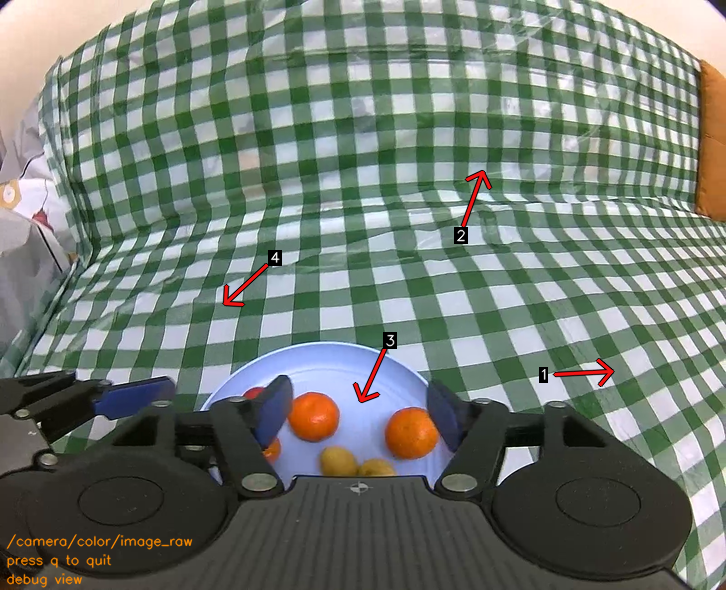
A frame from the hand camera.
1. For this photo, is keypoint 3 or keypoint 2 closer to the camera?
keypoint 3
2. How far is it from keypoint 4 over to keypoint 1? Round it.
43 cm
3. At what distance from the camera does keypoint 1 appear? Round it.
27 cm
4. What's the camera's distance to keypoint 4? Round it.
37 cm
